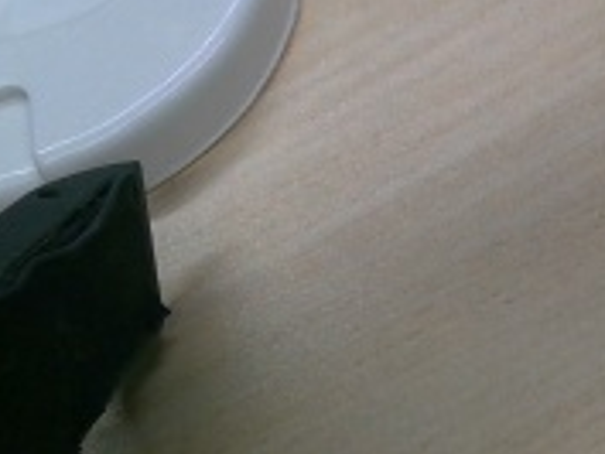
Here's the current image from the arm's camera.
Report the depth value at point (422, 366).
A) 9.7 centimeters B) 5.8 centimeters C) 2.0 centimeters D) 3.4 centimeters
A)

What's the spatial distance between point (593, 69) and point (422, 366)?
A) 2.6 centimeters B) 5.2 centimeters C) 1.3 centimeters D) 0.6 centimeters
B)

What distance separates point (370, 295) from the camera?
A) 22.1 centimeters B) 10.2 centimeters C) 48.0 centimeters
B)

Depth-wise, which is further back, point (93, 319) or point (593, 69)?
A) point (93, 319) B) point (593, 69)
B)

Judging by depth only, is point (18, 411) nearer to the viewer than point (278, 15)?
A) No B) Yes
B)

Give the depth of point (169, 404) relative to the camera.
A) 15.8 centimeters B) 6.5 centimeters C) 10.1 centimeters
C)

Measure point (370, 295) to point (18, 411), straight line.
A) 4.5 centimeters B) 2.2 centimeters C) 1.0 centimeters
A)

